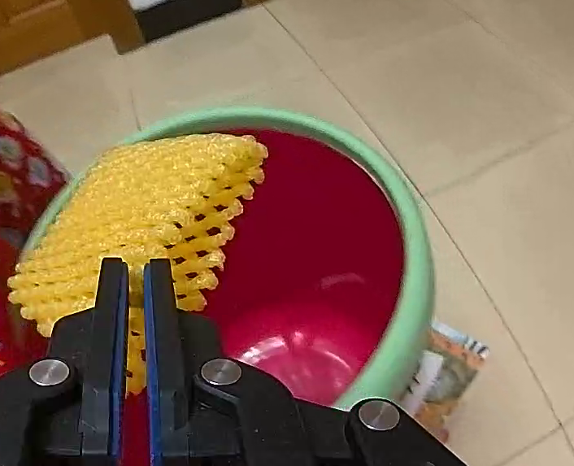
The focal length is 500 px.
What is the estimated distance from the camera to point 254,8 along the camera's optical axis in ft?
5.005

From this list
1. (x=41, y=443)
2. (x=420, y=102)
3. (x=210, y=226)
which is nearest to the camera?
(x=41, y=443)

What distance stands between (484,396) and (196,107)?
96.5cm

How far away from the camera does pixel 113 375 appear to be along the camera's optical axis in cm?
7.9

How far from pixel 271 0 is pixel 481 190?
101.6cm

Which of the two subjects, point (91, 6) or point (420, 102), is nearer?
point (420, 102)

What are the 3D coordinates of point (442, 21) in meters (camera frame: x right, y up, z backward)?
(0.481, 0.569, -1.317)

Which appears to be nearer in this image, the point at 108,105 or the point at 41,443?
the point at 41,443

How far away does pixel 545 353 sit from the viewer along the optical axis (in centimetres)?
70.0

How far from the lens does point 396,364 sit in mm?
190

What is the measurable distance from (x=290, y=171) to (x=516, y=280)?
621 mm

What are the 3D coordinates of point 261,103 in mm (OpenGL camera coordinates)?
(-59, 316, -1213)

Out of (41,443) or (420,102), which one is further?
(420,102)

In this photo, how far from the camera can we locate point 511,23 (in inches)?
49.45

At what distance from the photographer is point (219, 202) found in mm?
145

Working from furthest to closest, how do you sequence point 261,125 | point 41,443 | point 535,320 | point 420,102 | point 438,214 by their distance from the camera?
point 420,102, point 438,214, point 535,320, point 261,125, point 41,443

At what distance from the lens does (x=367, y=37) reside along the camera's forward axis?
1.321 meters

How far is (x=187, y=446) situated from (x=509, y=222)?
908 millimetres

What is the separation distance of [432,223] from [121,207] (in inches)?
32.47

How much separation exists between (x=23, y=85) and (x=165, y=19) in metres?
0.549

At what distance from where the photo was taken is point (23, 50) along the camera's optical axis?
152.5cm

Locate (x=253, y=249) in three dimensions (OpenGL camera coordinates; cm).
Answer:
(-2.6, -1.3, -39.7)

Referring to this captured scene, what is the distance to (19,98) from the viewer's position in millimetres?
1436
